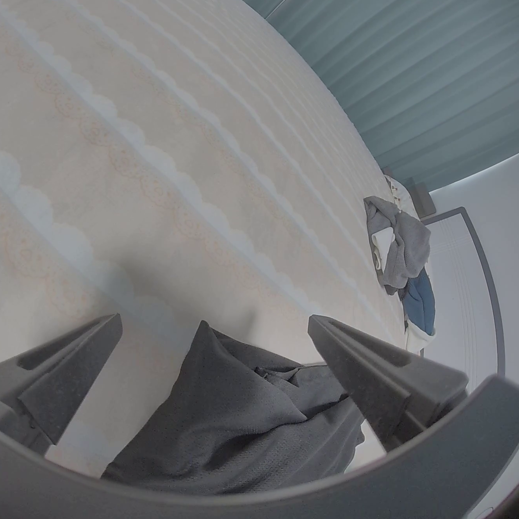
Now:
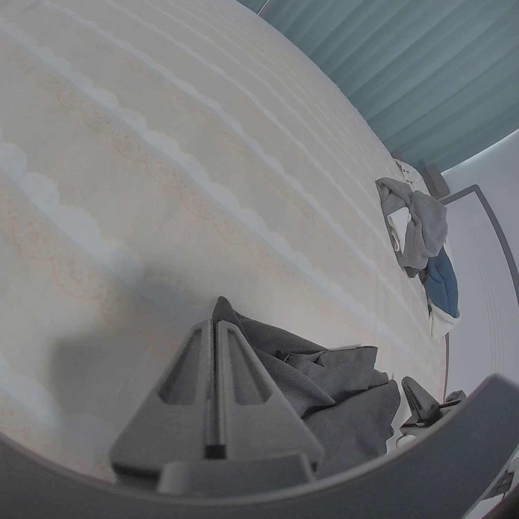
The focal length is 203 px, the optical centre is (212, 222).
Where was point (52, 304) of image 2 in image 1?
[46, 322]
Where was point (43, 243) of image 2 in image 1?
[37, 262]
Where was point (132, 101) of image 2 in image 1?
[131, 112]
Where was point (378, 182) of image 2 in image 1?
[366, 201]
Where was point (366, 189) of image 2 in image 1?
[353, 207]
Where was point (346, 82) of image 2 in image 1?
[345, 95]
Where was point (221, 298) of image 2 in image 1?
[203, 323]
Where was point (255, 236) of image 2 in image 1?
[242, 258]
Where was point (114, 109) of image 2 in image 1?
[112, 120]
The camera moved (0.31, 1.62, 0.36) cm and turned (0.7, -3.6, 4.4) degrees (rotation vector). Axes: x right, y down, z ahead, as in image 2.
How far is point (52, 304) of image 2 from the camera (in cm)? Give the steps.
In image 1: (46, 322)
Lens distortion: too large to triangulate
Depth ≈ 7.2 cm
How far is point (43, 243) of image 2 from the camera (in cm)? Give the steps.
In image 1: (37, 262)
Lens distortion: too large to triangulate
Depth ≈ 7.9 cm
